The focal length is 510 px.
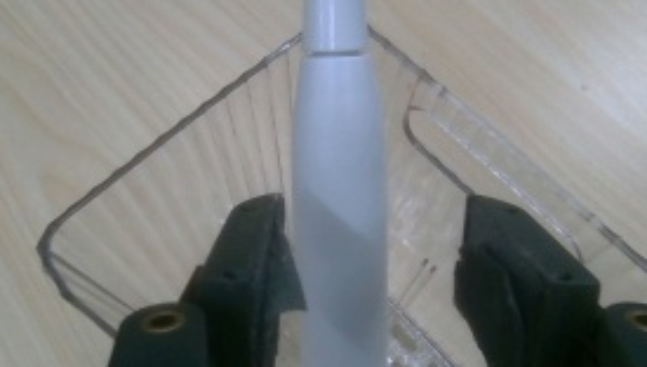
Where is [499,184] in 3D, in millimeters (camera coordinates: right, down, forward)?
(81, 1, 235)

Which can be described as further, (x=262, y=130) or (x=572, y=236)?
(x=572, y=236)

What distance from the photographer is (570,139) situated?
0.250m

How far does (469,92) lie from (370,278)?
16.6 cm

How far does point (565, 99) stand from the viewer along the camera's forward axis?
261 millimetres

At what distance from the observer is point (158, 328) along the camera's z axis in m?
0.068

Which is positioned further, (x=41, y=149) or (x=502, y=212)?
(x=41, y=149)

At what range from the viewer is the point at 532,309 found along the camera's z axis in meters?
0.074

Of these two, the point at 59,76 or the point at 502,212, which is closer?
the point at 502,212

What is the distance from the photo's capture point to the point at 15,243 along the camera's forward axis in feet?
0.712

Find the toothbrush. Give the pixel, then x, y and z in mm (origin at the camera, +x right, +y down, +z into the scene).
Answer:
(337, 210), at (3, 6, 117)

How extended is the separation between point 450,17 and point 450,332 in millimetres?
173

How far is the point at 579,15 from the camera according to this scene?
289 millimetres

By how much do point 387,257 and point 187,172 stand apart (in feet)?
0.445

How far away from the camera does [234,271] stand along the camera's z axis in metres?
0.074

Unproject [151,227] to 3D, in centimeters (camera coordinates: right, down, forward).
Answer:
(-7.4, 1.9, 22.2)

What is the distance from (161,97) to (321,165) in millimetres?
163

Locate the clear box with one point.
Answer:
(83,259)

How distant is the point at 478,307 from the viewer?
0.297ft
